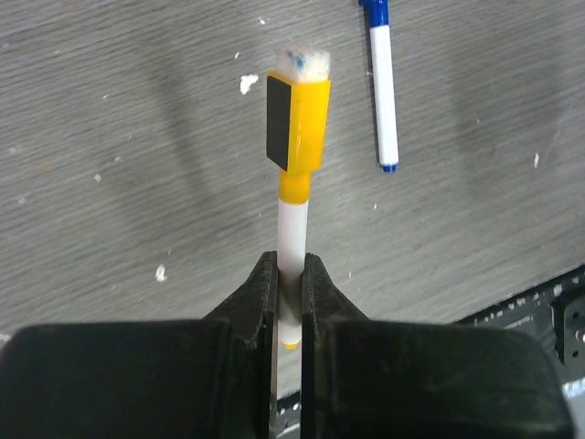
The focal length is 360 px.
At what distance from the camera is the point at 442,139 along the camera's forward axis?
0.20m

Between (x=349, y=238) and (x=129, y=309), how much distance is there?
0.13 meters

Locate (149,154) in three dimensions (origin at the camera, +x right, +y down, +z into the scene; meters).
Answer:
(-0.068, -0.032, 0.168)

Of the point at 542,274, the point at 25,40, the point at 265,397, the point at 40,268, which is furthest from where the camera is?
the point at 542,274

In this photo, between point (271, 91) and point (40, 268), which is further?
point (40, 268)

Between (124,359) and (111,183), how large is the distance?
6.14 inches

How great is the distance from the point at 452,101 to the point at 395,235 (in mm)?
82

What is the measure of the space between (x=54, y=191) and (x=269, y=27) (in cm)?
12.4

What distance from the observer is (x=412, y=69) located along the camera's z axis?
0.609ft

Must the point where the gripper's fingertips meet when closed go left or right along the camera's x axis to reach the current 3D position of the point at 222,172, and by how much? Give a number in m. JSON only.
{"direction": "left", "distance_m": 0.033}

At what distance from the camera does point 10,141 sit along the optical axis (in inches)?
6.03

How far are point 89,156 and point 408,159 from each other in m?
0.16

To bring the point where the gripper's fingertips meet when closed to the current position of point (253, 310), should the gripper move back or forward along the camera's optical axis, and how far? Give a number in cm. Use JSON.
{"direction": "back", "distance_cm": 6.2}

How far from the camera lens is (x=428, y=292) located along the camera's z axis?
0.24 metres

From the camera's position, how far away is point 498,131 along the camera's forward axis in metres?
0.21

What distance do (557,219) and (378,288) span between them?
0.14 meters

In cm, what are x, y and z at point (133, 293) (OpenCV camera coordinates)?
(-8.4, 3.8, 18.9)

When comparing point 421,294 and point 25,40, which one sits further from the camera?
point 421,294

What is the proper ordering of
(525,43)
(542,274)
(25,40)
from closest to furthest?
1. (25,40)
2. (525,43)
3. (542,274)

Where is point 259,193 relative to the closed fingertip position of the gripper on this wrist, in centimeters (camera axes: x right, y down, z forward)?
(-1.5, -3.1, 3.8)

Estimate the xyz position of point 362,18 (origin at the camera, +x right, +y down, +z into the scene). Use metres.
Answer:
(0.034, -0.097, 0.171)

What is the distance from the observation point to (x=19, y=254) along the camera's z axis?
169 millimetres

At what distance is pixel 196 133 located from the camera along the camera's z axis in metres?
0.17

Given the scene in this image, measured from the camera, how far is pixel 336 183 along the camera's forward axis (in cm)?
19.6

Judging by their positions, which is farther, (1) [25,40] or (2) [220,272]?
(2) [220,272]

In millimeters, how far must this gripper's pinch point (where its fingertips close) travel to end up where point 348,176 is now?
71

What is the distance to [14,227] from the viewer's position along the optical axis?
0.540 ft
